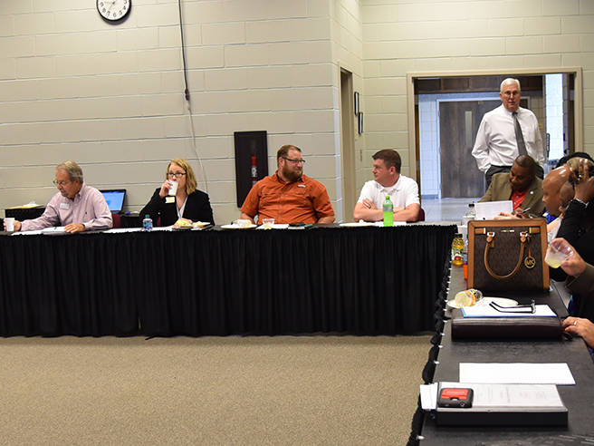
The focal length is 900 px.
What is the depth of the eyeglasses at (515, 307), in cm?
262.1
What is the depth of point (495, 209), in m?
4.14
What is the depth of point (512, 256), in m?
3.14
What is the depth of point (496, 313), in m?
2.63
